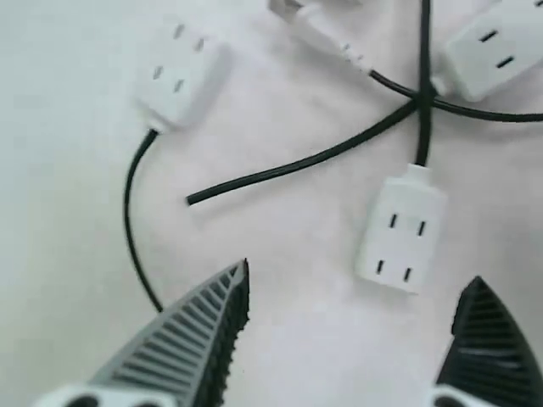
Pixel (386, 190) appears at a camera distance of 18.4cm.
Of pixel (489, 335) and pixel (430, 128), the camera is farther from pixel (430, 128).
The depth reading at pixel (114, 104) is 21.0cm.
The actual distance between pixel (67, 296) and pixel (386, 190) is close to 18.8cm.
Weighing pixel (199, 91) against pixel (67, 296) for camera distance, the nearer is pixel (199, 91).
